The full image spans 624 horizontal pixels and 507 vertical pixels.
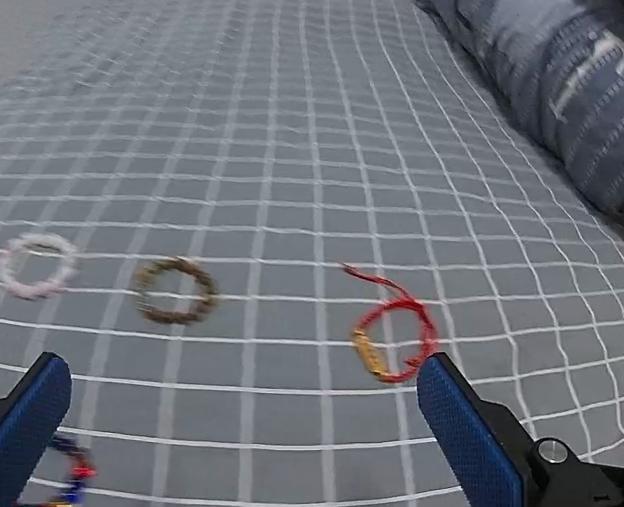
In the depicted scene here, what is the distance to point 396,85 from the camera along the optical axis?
0.625 meters

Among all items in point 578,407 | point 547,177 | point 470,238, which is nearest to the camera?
point 578,407

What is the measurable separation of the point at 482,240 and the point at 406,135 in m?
0.195

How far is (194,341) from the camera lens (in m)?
0.278

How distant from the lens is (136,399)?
24.2 centimetres

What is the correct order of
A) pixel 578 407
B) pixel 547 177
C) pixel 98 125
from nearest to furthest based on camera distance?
pixel 578 407, pixel 98 125, pixel 547 177

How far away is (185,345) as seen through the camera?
0.904 ft

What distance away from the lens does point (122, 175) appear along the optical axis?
395mm

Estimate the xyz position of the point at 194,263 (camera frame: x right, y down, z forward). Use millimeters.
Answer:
(-91, 8, 326)

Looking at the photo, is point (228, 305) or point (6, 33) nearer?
point (228, 305)

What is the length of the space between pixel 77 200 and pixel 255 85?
0.317 metres

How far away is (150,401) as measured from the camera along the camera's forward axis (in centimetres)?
24.4

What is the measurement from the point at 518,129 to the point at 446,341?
0.451m

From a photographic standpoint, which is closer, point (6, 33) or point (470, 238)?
point (470, 238)

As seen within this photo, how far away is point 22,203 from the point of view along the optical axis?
34.5cm

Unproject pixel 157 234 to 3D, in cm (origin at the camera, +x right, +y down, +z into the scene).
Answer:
(-12.9, -1.6, 34.2)

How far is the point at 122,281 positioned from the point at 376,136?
34.7 centimetres

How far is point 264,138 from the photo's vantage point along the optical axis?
1.568ft

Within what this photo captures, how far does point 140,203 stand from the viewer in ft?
1.204

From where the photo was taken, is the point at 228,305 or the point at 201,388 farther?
the point at 228,305

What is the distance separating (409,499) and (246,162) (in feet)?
1.140

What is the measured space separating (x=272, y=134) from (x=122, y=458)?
0.380 meters

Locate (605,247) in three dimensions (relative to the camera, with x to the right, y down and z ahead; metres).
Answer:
(0.337, -0.004, 0.407)
